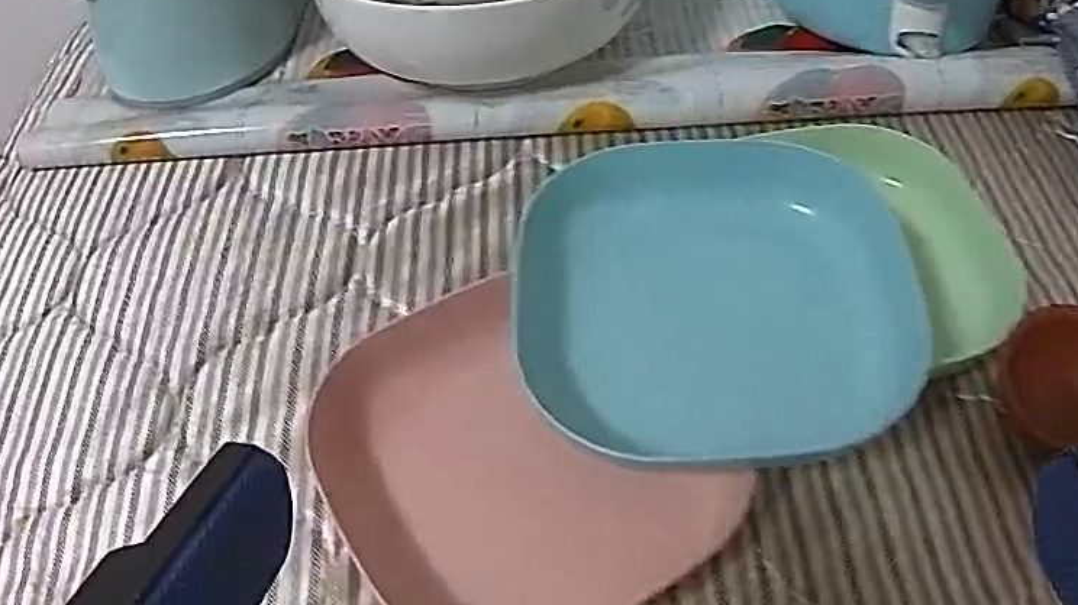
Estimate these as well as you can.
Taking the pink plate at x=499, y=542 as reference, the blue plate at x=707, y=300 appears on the right side in the photo.
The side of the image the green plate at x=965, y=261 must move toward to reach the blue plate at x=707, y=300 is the left.
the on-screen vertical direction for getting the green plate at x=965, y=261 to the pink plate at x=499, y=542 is down
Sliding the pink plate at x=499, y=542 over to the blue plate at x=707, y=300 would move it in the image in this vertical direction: up.
